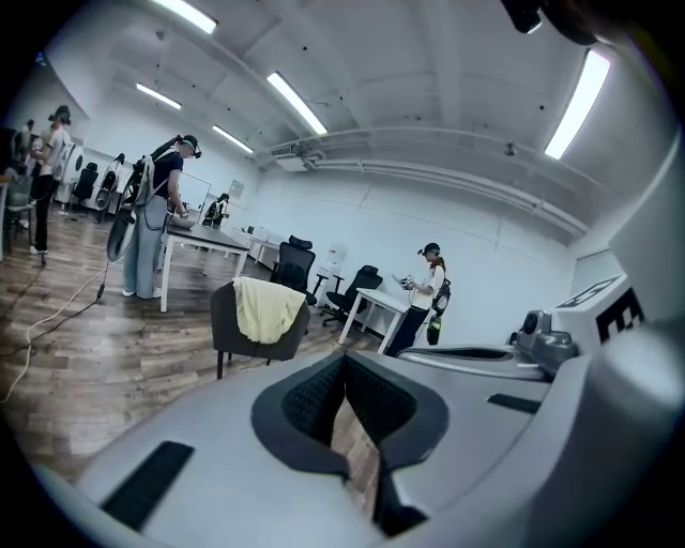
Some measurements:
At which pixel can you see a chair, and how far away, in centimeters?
<231, 325>, 55 centimetres
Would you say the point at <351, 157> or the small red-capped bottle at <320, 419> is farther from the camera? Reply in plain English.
I can't find the small red-capped bottle in this picture.
